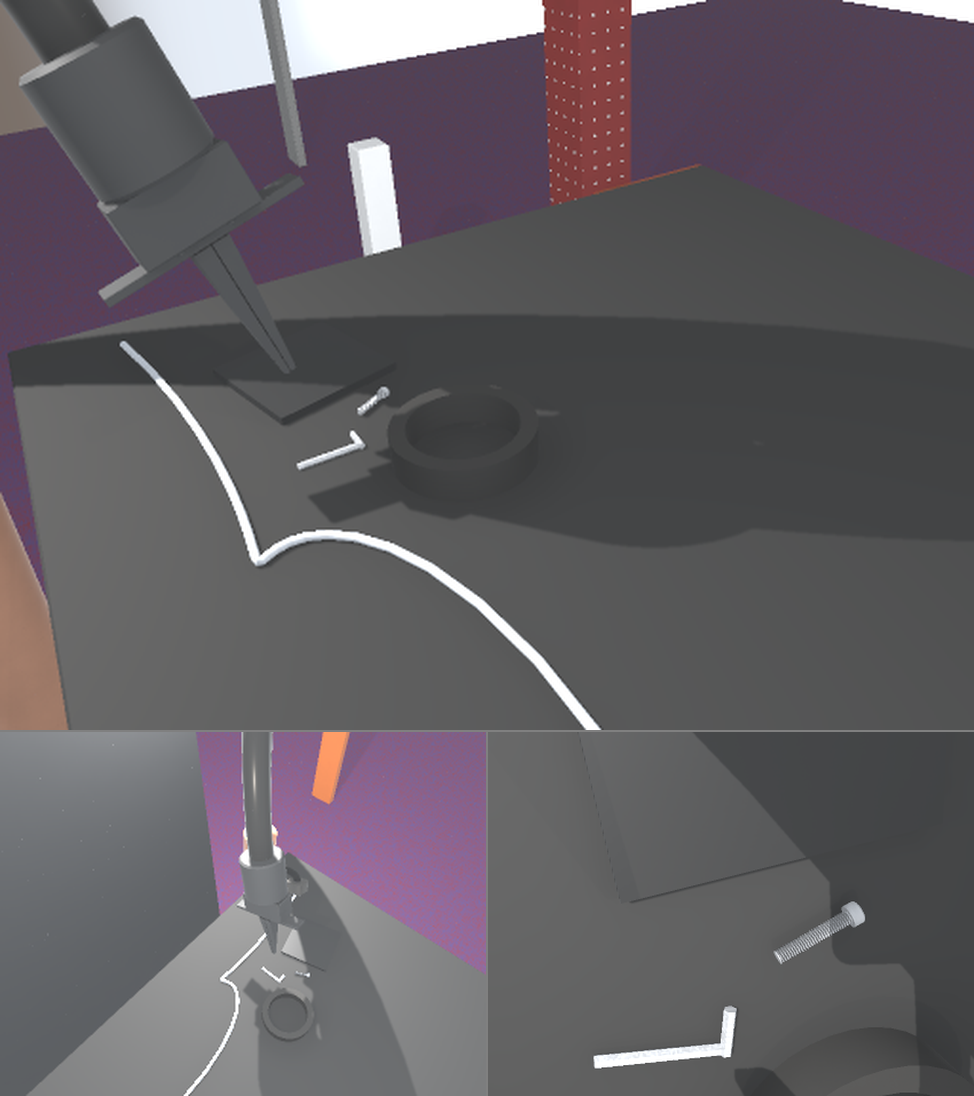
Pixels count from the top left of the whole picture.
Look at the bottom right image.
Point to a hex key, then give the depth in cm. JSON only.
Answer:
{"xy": [676, 1051], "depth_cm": 17.9}

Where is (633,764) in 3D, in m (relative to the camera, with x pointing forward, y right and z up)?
(0.139, -0.024, 0.038)

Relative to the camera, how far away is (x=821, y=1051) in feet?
0.64

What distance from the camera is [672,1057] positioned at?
17.9 centimetres

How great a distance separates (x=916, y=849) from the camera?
18.3cm

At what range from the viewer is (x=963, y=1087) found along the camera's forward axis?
19.8 cm

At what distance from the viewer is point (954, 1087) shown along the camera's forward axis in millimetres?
197

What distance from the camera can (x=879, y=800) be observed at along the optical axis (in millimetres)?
164

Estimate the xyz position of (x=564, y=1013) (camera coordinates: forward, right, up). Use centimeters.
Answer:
(16.5, -5.1, -3.1)

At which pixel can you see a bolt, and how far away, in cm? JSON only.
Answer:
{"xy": [821, 931], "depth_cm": 17.7}

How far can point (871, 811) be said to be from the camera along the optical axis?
6.49 inches

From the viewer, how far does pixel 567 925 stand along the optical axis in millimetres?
155
